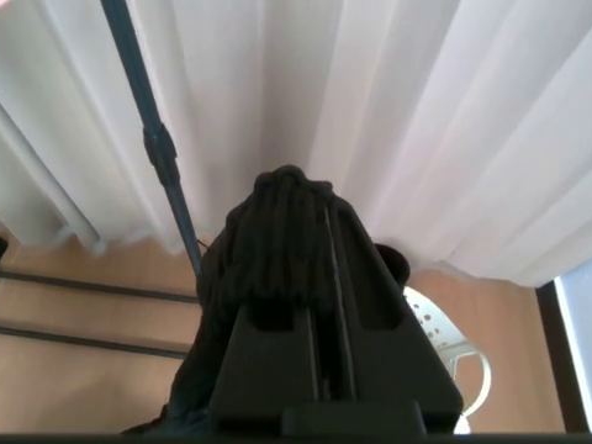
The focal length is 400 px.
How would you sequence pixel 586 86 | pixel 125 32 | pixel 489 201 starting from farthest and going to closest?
1. pixel 489 201
2. pixel 586 86
3. pixel 125 32

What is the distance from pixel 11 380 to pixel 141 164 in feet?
2.35

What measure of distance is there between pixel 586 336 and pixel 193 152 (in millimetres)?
1131

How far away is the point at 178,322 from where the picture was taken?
116.9cm

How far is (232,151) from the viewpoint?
861mm

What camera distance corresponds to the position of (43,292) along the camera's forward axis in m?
1.18

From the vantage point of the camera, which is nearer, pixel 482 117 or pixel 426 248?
pixel 482 117

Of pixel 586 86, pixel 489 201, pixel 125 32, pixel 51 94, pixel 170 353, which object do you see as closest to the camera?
pixel 125 32

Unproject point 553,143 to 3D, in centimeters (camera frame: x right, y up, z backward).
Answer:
(47.4, 14.5, -75.2)

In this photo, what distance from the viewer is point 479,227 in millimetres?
1045

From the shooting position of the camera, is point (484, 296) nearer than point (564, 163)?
No

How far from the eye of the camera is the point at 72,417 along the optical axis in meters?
1.02

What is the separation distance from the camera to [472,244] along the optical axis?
1.14 meters

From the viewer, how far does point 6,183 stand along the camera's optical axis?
40.21 inches

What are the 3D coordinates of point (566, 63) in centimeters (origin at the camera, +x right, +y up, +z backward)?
(40.1, 23.5, -60.5)

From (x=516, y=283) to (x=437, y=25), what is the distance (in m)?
1.00

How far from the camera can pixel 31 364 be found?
1.08 m

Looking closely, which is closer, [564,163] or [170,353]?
[564,163]

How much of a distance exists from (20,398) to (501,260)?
1.39 metres

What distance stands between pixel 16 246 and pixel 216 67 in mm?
1026

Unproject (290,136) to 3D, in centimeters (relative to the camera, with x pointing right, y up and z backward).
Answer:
(-1.2, 17.6, -82.7)

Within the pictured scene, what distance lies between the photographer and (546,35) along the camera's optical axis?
0.57 metres

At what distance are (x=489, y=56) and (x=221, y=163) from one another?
539 millimetres
